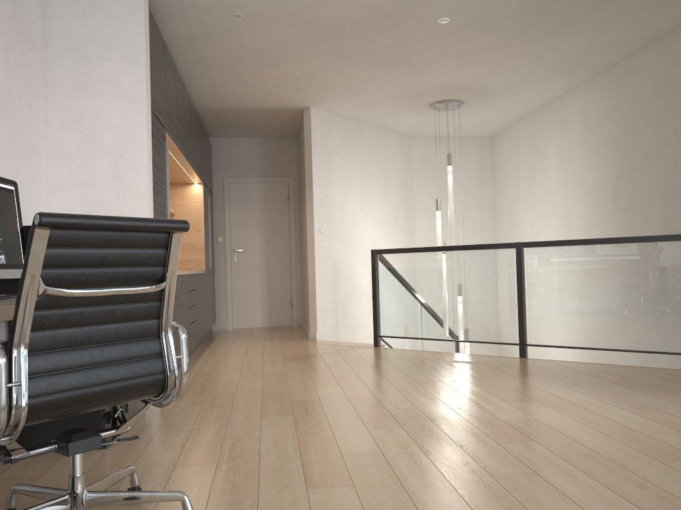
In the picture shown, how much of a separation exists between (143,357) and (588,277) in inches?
155

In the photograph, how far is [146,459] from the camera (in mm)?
2621

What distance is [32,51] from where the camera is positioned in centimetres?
343

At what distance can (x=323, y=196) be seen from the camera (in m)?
6.96

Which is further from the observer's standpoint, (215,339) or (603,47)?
(215,339)

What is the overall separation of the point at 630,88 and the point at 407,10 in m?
2.47

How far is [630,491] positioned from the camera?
2101 mm

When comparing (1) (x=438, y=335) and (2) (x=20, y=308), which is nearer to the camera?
(2) (x=20, y=308)

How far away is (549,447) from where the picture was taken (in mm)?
2621

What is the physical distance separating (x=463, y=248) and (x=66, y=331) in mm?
4250

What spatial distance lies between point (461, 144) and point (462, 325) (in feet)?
13.2

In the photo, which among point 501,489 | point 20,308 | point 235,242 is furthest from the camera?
point 235,242

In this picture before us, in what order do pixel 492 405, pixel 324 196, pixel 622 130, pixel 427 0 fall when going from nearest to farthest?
pixel 492 405 → pixel 427 0 → pixel 622 130 → pixel 324 196

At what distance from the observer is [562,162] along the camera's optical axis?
6.72 meters

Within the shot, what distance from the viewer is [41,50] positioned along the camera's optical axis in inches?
141

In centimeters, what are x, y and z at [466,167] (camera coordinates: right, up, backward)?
(186, 129, -870)

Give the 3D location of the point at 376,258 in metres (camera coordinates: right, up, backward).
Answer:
(0.36, -0.04, -6.05)

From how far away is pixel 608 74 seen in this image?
5777 millimetres

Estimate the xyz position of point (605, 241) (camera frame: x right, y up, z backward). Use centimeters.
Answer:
(210, 11, -468)

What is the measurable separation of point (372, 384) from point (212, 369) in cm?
154

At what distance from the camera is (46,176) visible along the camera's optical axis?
3.60m

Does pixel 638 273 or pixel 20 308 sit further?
pixel 638 273

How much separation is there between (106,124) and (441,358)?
10.8ft
